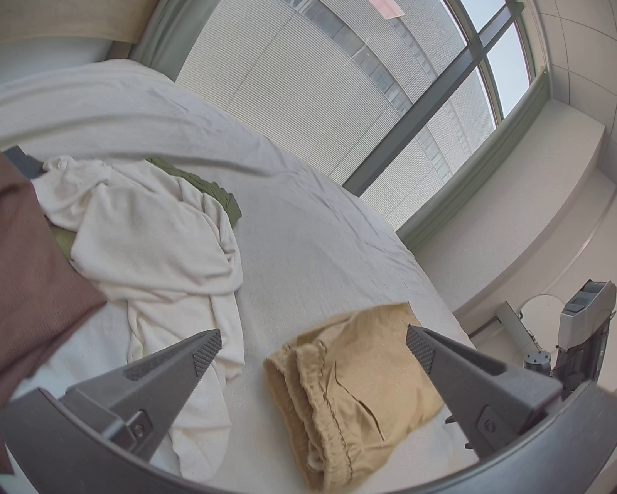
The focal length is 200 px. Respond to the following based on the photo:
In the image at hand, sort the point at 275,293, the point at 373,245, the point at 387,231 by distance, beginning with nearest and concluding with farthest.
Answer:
the point at 275,293
the point at 373,245
the point at 387,231

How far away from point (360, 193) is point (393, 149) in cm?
40.0

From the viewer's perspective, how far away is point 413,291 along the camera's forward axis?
726 mm

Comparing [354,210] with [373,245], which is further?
[354,210]

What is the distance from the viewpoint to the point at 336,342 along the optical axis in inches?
8.99

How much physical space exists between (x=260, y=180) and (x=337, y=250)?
0.274 m

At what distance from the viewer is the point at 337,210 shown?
0.779m

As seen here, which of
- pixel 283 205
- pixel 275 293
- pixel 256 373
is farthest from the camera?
pixel 283 205

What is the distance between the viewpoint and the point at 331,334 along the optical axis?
0.227 metres

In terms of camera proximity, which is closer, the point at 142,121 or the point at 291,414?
the point at 291,414

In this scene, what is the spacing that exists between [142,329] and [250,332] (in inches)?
4.71

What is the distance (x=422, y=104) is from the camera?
1099mm

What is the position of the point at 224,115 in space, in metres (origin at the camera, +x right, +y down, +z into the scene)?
(-0.382, -0.585, 0.740)

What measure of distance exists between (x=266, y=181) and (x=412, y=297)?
624 mm

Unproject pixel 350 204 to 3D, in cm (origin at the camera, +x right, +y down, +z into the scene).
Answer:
(22.3, -22.4, 103.2)

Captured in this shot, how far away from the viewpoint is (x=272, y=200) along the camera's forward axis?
464 mm

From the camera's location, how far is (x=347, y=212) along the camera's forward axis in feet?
2.880

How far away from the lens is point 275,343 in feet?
0.736

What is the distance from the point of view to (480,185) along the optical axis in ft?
5.107

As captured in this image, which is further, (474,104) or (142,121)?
(474,104)

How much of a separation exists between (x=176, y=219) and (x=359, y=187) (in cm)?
138.7

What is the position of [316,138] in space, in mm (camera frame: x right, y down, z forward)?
(53, -696, 1170)

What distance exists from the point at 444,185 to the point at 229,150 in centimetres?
181.7
